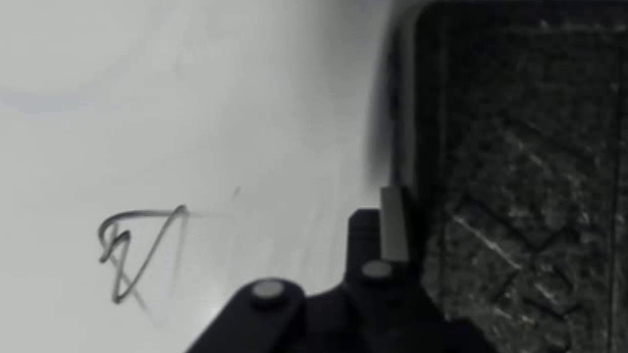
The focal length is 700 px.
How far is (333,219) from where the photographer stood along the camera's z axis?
0.175m

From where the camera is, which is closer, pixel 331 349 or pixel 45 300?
pixel 331 349

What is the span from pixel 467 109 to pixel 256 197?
0.058m

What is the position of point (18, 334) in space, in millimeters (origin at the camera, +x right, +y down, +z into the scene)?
(-71, 38, 180)

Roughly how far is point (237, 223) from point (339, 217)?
2.5 cm

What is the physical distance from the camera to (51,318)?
179 millimetres

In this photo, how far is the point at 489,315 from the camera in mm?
153

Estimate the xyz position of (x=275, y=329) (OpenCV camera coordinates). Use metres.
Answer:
(-0.006, 0.024, 0.112)

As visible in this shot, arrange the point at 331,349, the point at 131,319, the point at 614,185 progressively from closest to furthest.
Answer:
1. the point at 331,349
2. the point at 614,185
3. the point at 131,319

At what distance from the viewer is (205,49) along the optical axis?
0.548 feet

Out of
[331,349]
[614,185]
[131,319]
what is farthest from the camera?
[131,319]

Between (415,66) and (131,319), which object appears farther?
(131,319)

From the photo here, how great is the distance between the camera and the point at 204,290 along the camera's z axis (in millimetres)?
179

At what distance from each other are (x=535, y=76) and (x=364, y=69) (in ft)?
0.139

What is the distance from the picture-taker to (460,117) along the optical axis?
0.147 meters

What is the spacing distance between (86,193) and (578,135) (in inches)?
4.54

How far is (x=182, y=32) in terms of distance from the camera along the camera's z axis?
0.545ft

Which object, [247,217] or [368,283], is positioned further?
[247,217]

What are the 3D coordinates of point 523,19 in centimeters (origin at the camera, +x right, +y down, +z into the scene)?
(4.5, -3.3, 14.3)

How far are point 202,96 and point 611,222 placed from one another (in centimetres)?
9.8

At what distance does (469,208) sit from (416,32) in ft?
0.131

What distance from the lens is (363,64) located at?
0.552 ft

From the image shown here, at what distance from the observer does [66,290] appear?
0.584ft
